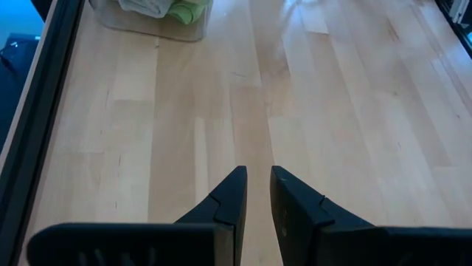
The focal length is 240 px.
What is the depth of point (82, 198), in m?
0.225
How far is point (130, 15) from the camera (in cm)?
33.0
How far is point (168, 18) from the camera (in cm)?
33.9
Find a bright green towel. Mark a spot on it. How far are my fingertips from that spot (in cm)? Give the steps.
Where the fingertips would meet: at (260, 177), depth ≈ 11.0 cm
Bright green towel: at (186, 10), depth ≈ 32.1 cm
Ahead = object depth − fingertip depth = 32.1 − 11.0 = 21.1 cm
Right of the fingertips ≈ -8.0 cm
Down from the fingertips ≈ -18.8 cm
Distance = √(ahead² + right² + down²) = √(21.1² + (-8.0)² + (-18.8)²) = 29.4 cm
